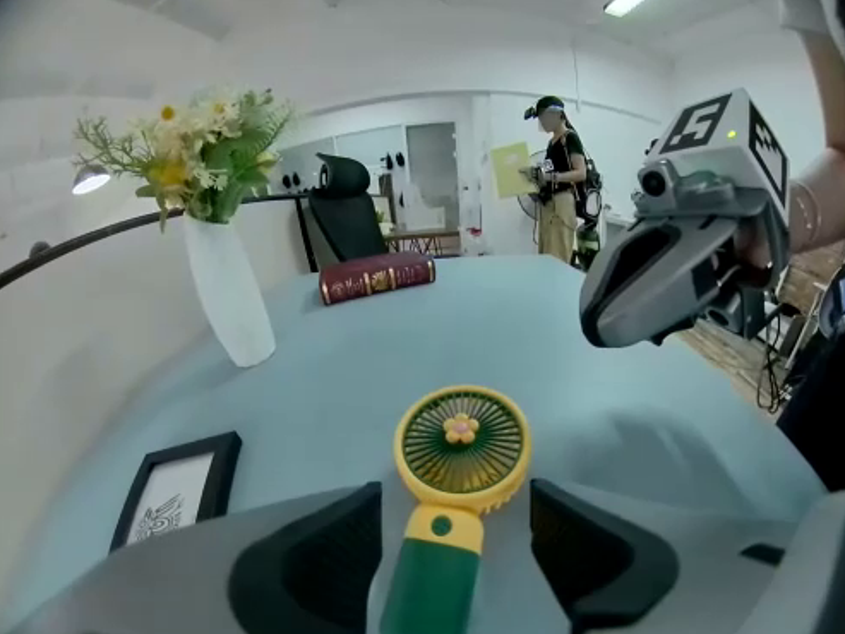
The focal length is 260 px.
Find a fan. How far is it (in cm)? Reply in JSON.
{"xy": [461, 441], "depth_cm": 13.9}
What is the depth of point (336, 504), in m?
0.067
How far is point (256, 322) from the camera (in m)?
0.276
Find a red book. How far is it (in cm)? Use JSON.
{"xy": [362, 276], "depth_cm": 45.2}
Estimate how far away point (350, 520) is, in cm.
6.5
